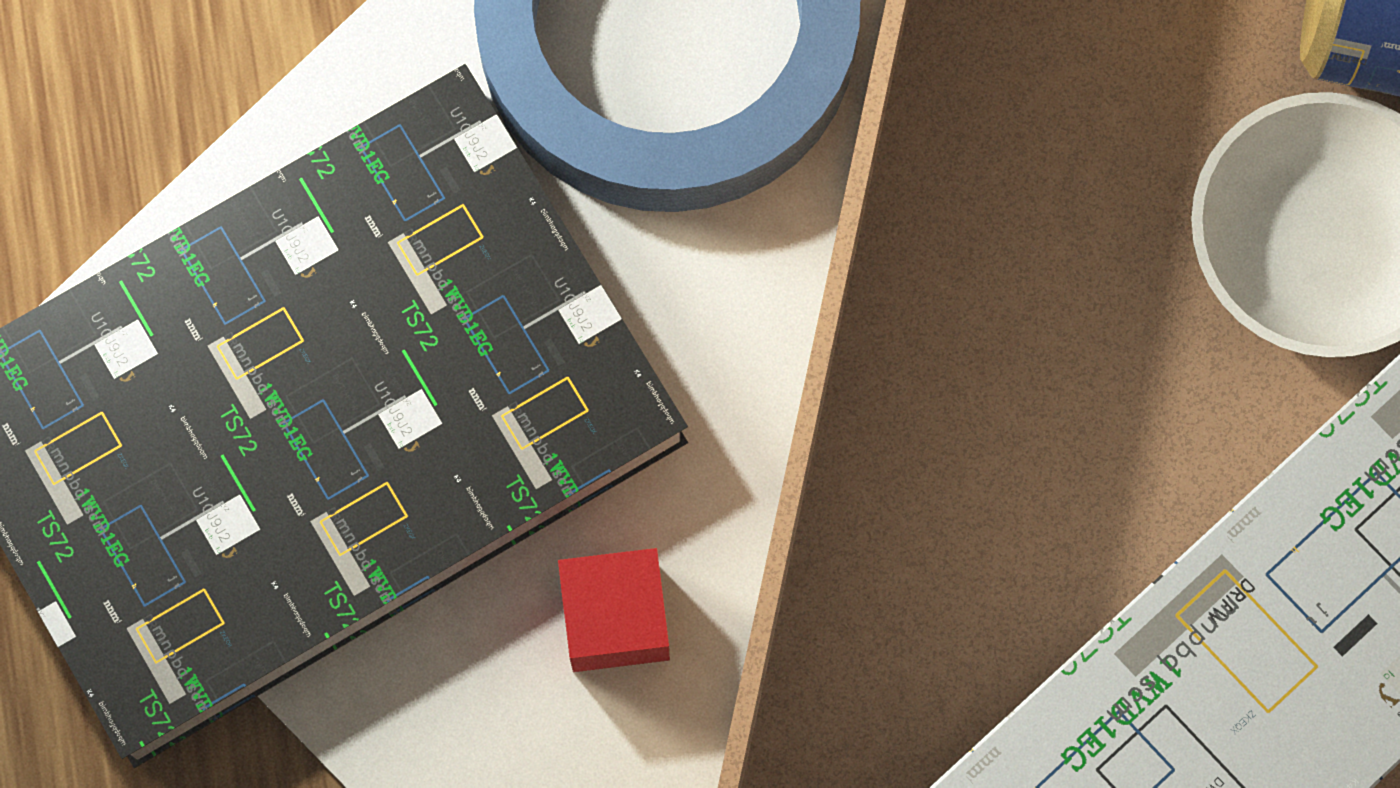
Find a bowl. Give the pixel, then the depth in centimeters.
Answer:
[1306,223], 103.1 centimeters

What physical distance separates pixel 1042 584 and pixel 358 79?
0.795ft

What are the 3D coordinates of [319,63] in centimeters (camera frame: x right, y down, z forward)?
(-10.9, -9.5, 104.8)

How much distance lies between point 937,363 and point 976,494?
1.53 inches

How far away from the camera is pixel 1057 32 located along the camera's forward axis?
41.23 inches

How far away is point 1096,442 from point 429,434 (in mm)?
186

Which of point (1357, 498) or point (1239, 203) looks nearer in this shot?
point (1357, 498)

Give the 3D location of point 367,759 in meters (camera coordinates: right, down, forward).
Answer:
(-0.091, 0.101, 1.005)

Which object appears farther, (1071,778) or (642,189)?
(642,189)

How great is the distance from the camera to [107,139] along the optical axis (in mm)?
1047

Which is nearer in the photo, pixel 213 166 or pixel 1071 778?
pixel 1071 778

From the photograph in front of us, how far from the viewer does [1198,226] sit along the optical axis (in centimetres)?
101.4

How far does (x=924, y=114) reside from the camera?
104.2 cm

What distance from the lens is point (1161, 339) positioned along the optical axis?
1028 mm

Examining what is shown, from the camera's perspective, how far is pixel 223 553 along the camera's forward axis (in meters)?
0.995

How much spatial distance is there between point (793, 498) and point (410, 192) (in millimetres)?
152

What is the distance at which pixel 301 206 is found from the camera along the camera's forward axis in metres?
1.016

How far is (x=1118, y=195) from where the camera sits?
1.037m
